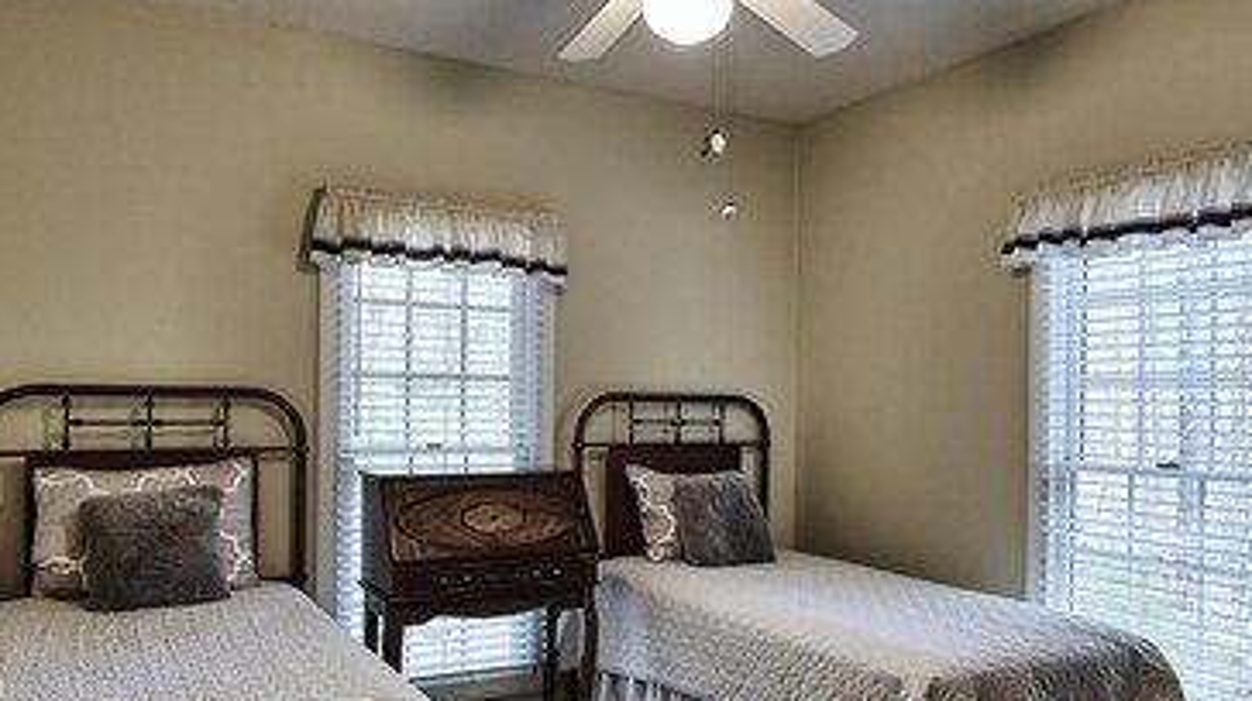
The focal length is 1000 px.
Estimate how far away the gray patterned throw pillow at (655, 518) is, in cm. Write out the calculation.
Opposite edges: (650, 468), (653, 561)
Real span ≈ 37.7 cm
Span in pixels = √((653 - 650)² + (561 - 468)²) = 93 px
Distance = focal length · real span / span in pixels = 1000 · 37.7 / 93 = 405.4 cm
